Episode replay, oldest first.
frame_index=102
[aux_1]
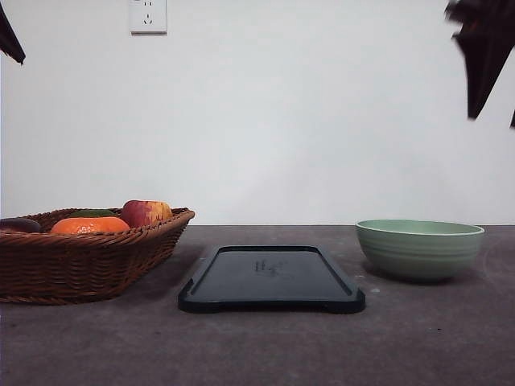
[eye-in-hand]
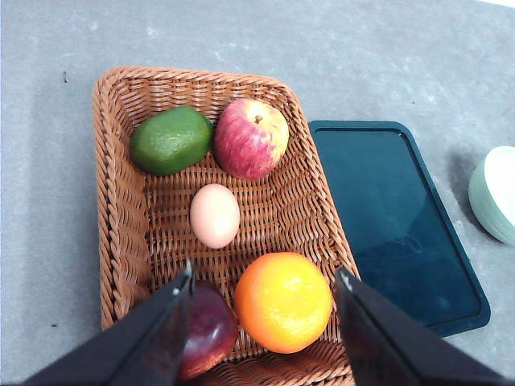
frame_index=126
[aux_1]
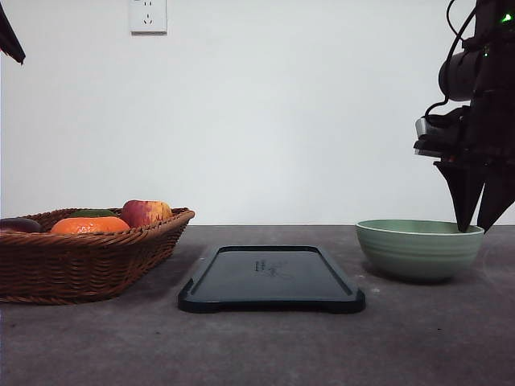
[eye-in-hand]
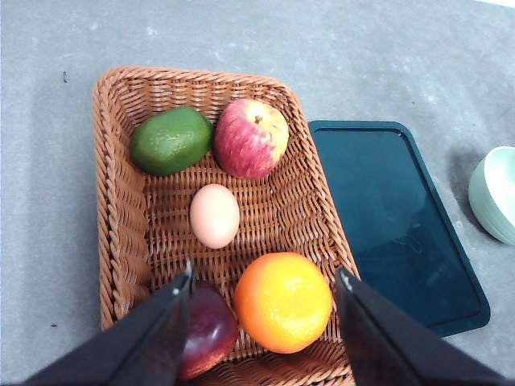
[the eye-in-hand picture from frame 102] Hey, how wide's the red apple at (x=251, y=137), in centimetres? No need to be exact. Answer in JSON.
{"result_cm": 7}

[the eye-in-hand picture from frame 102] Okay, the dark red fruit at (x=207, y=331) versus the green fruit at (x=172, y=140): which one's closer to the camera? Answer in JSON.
{"result": "dark red fruit"}

